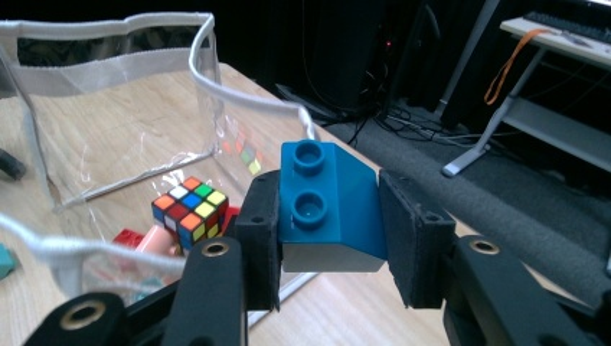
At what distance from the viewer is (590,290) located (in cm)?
124.1

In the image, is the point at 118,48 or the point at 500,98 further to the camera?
the point at 500,98

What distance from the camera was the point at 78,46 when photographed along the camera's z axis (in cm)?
25.0

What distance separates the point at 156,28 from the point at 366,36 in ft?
4.788

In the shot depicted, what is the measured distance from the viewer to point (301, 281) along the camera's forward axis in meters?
0.333

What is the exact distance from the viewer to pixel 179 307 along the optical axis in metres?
0.050

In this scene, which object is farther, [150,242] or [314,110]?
[314,110]

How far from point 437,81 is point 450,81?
0.269 ft

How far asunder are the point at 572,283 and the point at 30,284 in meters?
1.678

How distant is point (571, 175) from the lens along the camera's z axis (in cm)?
180.7

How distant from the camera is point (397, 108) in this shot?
2.177 metres

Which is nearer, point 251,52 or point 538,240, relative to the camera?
point 538,240

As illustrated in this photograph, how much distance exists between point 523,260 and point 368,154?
0.839 metres

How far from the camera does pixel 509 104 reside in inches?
65.06

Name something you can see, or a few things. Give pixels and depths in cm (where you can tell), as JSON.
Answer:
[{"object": "colour cube", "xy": [189, 209], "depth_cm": 31.1}, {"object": "blue toy brick", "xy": [327, 201]}]

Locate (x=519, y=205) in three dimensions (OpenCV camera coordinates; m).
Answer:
(1.089, 0.165, 1.583)

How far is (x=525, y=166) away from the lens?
1872 millimetres

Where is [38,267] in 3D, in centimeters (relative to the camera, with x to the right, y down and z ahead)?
(-25.9, 9.2, 30.2)
